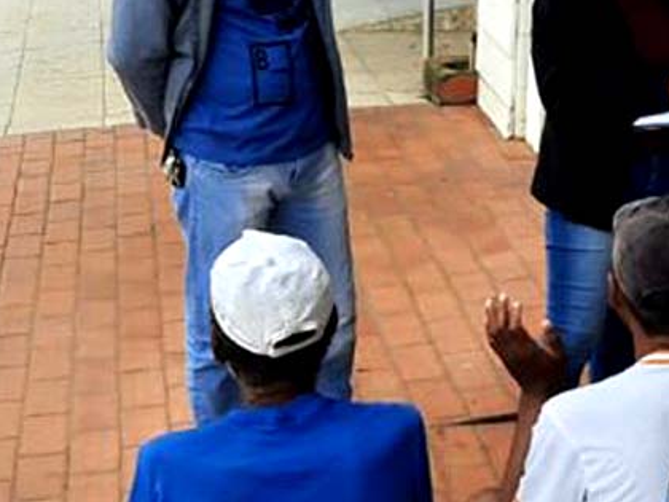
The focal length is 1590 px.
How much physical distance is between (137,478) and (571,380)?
4.63ft

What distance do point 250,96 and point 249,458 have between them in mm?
1441

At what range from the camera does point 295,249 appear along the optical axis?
2391mm

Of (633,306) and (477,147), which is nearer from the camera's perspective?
(633,306)

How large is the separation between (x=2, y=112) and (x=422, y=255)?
3.01 meters

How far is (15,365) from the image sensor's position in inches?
197

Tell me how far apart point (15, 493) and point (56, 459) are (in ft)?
0.66

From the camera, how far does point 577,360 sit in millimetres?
3680

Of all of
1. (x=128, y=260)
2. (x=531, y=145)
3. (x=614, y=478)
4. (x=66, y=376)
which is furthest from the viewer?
(x=531, y=145)

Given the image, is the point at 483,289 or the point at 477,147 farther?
the point at 477,147

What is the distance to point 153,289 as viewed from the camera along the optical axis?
18.4 feet

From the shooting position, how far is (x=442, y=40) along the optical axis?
9.10m

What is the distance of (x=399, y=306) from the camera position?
538 centimetres

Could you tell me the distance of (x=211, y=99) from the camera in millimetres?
3564

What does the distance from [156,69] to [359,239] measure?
254cm

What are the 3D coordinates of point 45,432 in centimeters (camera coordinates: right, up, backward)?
(-83, -52, -455)

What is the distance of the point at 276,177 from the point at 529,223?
267cm

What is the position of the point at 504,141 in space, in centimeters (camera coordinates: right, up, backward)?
(76, 50, -714)

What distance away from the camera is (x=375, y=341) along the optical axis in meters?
5.12

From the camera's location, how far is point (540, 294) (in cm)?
542

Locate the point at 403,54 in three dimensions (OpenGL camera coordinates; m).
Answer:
(0.39, 1.10, -8.89)

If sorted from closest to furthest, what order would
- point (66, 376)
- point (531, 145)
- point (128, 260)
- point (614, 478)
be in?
point (614, 478), point (66, 376), point (128, 260), point (531, 145)

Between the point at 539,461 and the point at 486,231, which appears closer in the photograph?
the point at 539,461
